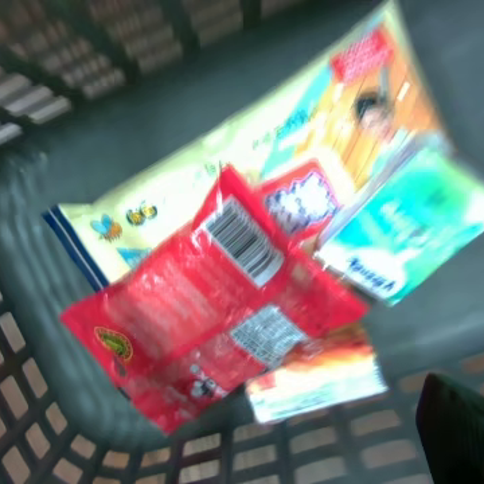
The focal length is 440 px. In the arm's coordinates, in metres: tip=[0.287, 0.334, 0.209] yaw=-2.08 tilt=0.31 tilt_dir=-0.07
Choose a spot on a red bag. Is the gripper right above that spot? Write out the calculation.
Red bag: at (229, 296)
Going straight down, the gripper lands at: (234, 264)
Error right in the image ≈ -0.002 m
Error up in the image ≈ -0.018 m
Image right, in the arm's axes = (cos(yaw), sin(yaw)) = (cos(-2.08), sin(-2.08)) = (-0.487, -0.873)
Image up, in the arm's axes = (-sin(yaw), cos(yaw)) = (0.873, -0.487)
Move = error right · image right + error up · image up = -0.002 · (-0.487, -0.873) + (-0.018) · (0.873, -0.487) = (-0.015, 0.011) m
New position = tip + move = (0.287, 0.334) + (-0.015, 0.011) = (0.272, 0.345) m
Distance to move = √((-0.015)² + 0.011²) = 0.019 m
Lined up (within 0.02 m)? 0.019 < 0.02, so yes
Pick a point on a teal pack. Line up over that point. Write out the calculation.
Teal pack: at (432, 209)
Going straight down, the gripper lands at: (234, 264)
Error right in the image ≈ 0.093 m
Error up in the image ≈ 0.031 m
Image right, in the arm's axes = (cos(yaw), sin(yaw)) = (cos(-2.08), sin(-2.08)) = (-0.487, -0.873)
Image up, in the arm's axes = (-sin(yaw), cos(yaw)) = (0.873, -0.487)
Move = error right · image right + error up · image up = 0.093 · (-0.487, -0.873) + 0.031 · (0.873, -0.487) = (-0.018, -0.096) m
New position = tip + move = (0.287, 0.334) + (-0.018, -0.096) = (0.269, 0.238) m
Distance to move = √((-0.018)² + (-0.096)²) = 0.098 m
Already lined up (within 0.02 m)? 0.098 ≥ 0.02, so no
